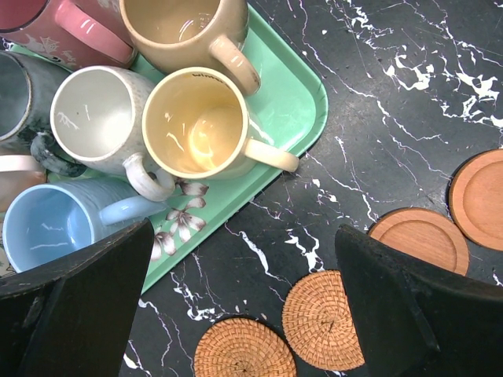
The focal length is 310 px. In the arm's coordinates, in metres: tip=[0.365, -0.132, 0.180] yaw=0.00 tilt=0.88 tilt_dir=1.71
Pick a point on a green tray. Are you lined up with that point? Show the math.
Green tray: at (295, 94)
Spot straight below the gripper: (272, 208)
Gap right in the picture ≈ 0.022 m
Gap up in the picture ≈ 0.112 m
Picture right, in the arm's axes = (cos(yaw), sin(yaw)) = (cos(0.00), sin(0.00)) = (1.000, 0.000)
Picture up, in the arm's axes = (-sin(yaw), cos(yaw)) = (0.000, 1.000)
Move = gap right × picture right + gap up × picture up = 0.022 × (1.000, 0.000) + 0.112 × (0.000, 1.000) = (0.022, 0.112) m
Target = tip + move = (0.365, -0.132) + (0.022, 0.112) = (0.387, -0.020) m
Length of the move = √(0.022² + 0.112²) = 0.114 m
Lined up (within 0.02 m)? 0.114 ≥ 0.02, so no
